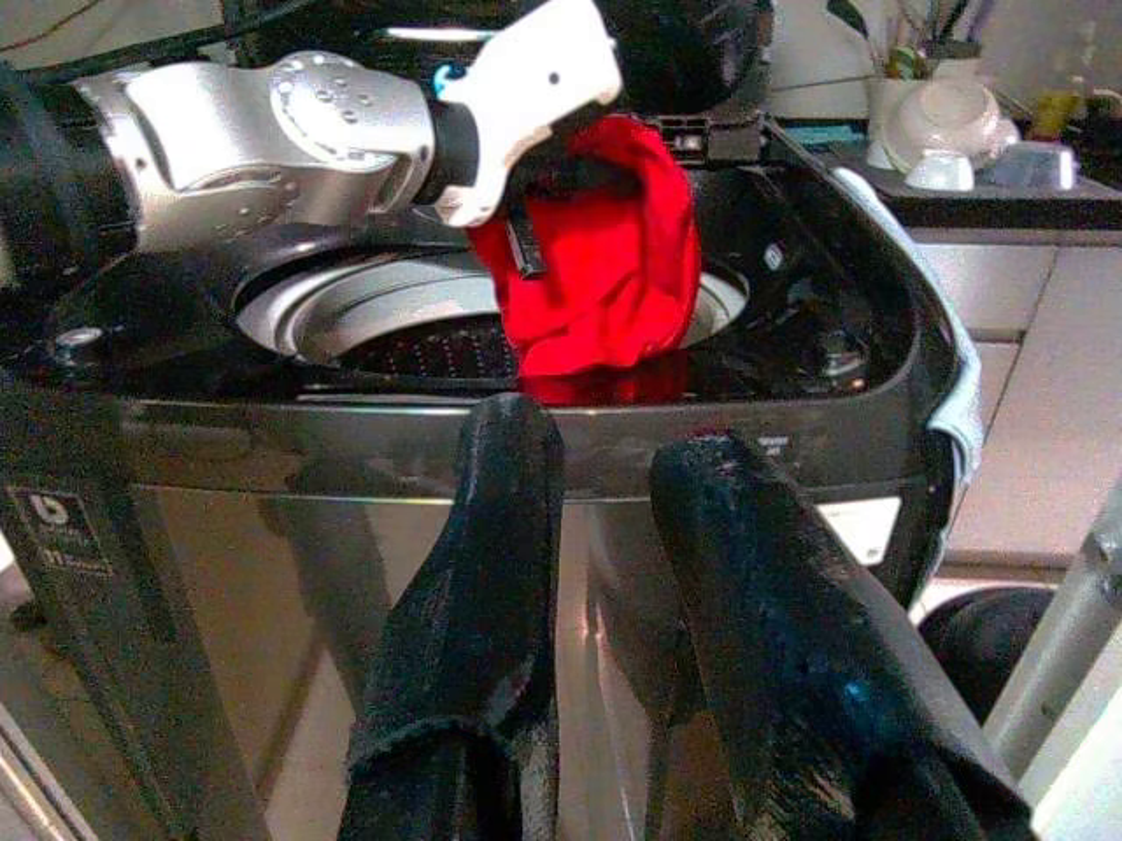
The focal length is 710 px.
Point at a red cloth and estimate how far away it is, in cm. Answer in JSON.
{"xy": [614, 296], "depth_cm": 40.3}
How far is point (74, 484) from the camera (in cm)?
39.3
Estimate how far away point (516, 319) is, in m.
0.41
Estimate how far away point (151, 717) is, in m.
0.50
